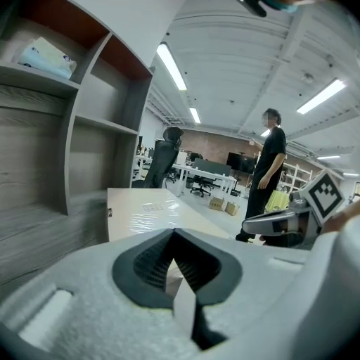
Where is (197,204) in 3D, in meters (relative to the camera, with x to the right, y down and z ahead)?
(0.403, 0.567, 2.446)

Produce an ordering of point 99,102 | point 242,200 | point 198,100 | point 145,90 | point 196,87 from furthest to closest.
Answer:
point 242,200 → point 198,100 → point 196,87 → point 145,90 → point 99,102

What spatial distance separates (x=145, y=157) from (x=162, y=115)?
8.760ft

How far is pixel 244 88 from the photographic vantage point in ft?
5.921

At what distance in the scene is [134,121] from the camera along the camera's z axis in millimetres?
387

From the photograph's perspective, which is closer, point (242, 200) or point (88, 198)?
point (88, 198)

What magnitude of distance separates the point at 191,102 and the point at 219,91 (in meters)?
1.230

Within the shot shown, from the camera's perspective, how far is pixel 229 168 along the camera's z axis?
2.157 metres

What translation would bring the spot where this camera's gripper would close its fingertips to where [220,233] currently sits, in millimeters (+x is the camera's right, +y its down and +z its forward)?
(95, 79, 123)

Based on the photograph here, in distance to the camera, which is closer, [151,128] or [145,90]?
[145,90]

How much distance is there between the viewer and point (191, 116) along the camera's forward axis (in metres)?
4.071

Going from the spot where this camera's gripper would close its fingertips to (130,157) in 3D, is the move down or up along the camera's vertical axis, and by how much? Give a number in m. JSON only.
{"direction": "up", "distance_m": 0.144}

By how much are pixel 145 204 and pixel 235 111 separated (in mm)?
4026

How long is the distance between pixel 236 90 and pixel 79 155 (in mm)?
3192

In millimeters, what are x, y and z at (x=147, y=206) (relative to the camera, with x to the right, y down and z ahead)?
(-90, 77, 290)

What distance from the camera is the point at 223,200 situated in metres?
2.242

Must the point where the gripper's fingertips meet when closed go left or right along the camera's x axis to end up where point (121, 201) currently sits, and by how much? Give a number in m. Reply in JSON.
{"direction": "left", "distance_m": 0.171}

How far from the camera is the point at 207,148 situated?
4683 mm

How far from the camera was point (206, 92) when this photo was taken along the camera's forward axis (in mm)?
2391

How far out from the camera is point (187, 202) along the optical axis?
7.938 ft

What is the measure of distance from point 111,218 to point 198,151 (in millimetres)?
4909

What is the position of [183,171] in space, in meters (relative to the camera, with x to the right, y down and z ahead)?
(0.075, -0.207, 2.483)

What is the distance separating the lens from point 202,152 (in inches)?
187.62

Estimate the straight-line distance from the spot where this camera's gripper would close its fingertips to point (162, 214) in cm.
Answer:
17.2

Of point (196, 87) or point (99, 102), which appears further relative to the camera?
point (196, 87)

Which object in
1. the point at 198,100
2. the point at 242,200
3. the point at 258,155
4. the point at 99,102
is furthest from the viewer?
the point at 258,155

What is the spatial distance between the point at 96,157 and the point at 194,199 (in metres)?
2.502
